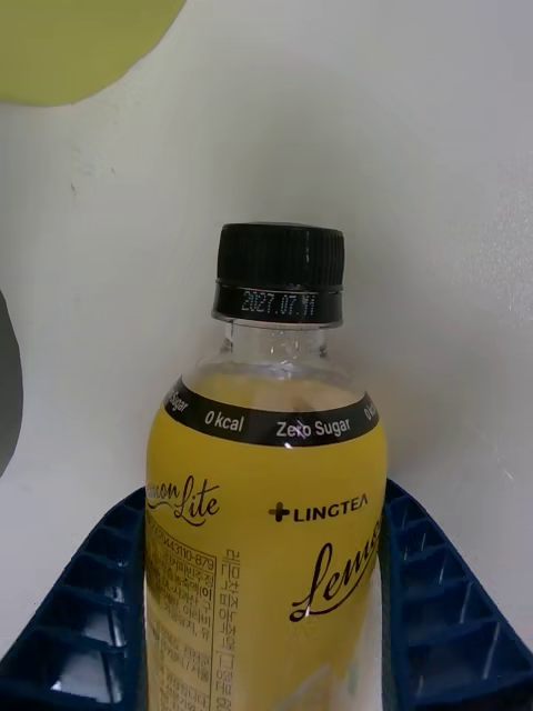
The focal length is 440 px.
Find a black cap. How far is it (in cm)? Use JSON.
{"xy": [272, 272], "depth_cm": 10.9}
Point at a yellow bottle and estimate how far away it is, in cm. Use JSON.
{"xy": [265, 490], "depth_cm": 10.3}
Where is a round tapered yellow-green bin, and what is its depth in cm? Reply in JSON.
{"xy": [39, 52], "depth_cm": 12.8}
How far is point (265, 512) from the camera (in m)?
0.103
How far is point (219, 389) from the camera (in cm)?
11.3
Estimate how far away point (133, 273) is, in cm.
16.4
